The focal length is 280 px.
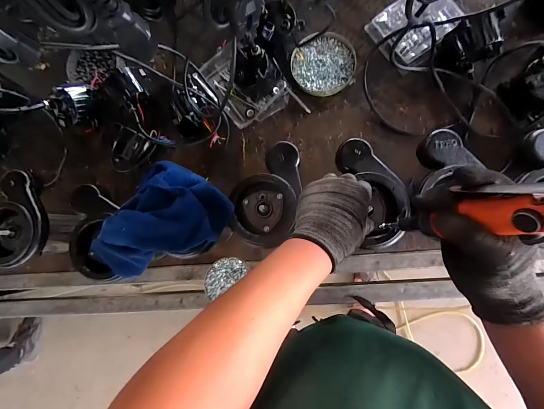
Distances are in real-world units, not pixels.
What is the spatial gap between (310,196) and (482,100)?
0.495 metres

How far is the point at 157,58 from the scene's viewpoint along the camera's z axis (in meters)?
0.697

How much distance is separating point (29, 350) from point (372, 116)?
1846 mm

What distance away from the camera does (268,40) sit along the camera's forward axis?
1.887 ft

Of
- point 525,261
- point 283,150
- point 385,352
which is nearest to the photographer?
point 525,261

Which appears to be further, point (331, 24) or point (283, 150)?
point (331, 24)

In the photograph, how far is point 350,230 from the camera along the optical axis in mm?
344

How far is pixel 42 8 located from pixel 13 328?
1.772 m

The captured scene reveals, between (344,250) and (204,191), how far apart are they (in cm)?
22.1

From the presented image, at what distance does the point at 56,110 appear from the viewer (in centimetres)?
64.4

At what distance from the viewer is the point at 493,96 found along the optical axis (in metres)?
0.588

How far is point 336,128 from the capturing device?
63.4 centimetres

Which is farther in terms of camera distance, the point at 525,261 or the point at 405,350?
the point at 405,350

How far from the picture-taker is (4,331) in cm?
143.6

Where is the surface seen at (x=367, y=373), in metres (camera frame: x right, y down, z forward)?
(0.095, 0.167, 0.279)

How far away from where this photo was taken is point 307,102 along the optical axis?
0.639 metres

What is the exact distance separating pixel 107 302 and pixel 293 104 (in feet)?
2.049

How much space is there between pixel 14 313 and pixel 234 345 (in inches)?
30.24

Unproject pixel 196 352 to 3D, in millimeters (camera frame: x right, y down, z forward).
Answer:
(-62, 122, 232)

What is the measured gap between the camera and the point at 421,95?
61.6 cm

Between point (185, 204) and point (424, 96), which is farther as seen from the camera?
point (424, 96)

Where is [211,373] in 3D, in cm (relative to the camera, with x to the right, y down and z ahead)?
(-4.8, 13.2, 22.1)

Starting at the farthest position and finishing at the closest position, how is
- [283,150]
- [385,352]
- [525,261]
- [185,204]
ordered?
[283,150] > [185,204] > [385,352] > [525,261]
